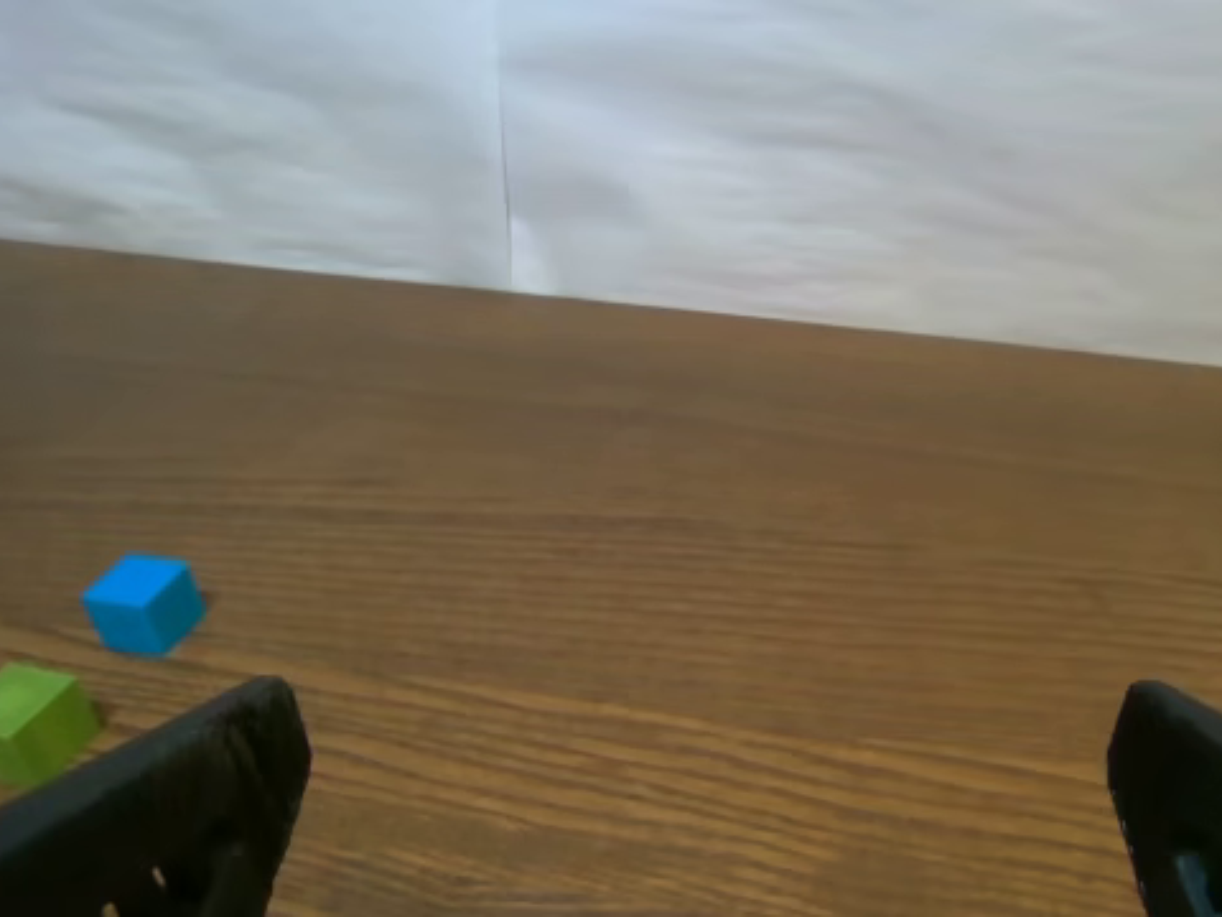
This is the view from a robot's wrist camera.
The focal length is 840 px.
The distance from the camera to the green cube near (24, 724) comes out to 0.259 m.
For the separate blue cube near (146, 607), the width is 0.040 m.
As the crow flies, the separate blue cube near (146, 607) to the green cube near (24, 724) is 0.060 m.
